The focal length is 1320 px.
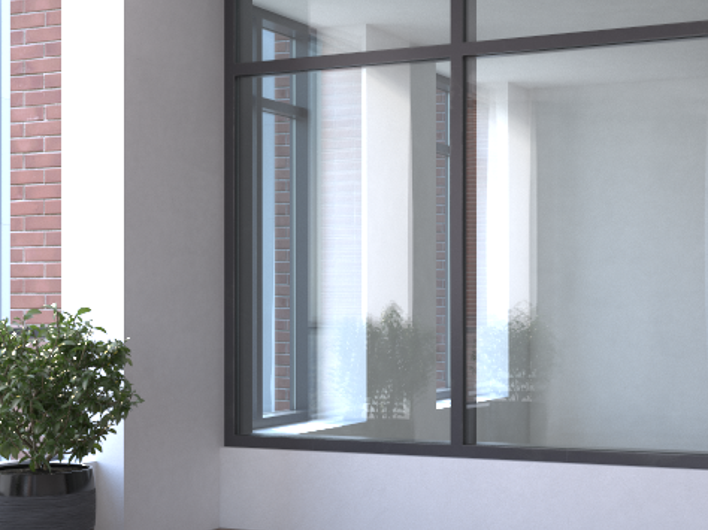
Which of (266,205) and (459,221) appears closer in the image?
(459,221)

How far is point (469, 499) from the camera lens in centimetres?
597

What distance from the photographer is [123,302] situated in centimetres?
600

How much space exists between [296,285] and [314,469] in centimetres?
90

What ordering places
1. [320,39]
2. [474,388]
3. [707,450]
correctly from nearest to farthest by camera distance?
[707,450] < [474,388] < [320,39]

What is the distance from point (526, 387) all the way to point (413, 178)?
3.69 ft

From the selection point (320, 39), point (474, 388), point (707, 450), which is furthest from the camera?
point (320, 39)

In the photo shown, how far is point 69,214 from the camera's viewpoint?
6156 mm

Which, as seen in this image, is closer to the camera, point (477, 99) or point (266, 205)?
point (477, 99)

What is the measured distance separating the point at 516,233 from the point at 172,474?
6.46 feet

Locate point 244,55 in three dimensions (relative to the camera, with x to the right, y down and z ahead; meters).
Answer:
(-0.54, -1.04, 6.71)

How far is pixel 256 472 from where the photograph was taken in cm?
652

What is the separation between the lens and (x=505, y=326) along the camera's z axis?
599 cm

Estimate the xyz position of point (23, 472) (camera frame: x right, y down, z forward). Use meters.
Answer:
(-1.29, 0.81, 5.26)

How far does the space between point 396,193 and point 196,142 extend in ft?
3.34

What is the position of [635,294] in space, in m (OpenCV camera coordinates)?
(1.23, 0.13, 5.70)

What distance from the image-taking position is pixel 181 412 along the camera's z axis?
6354 mm

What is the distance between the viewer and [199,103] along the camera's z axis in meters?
6.54

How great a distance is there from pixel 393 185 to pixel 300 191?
506mm

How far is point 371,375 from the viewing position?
20.7ft

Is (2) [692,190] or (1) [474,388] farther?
(1) [474,388]

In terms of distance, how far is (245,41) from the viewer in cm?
671

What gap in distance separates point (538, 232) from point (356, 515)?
1.60 metres
